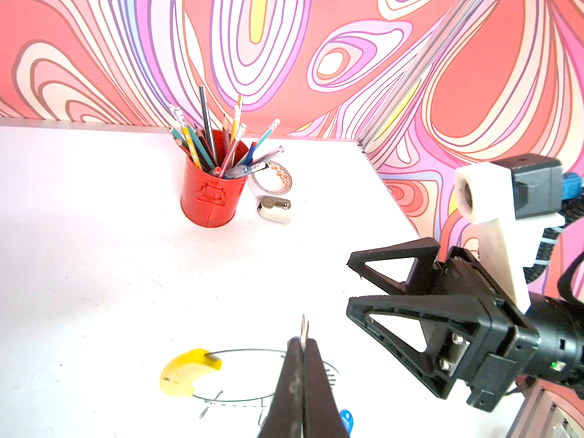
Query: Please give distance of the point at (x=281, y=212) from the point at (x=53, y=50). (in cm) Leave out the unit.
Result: 40.1
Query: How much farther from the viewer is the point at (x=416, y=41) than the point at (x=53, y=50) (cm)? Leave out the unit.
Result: 24.2
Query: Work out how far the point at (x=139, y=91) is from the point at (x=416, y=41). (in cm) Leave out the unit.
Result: 64.4
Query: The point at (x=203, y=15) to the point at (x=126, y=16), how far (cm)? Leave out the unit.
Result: 11.0
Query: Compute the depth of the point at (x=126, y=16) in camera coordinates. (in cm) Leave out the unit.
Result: 36.6
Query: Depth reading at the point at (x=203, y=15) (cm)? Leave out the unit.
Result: 40.1
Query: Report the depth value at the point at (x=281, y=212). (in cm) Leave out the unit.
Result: 46.6
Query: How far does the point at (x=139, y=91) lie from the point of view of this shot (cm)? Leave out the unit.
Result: 44.9
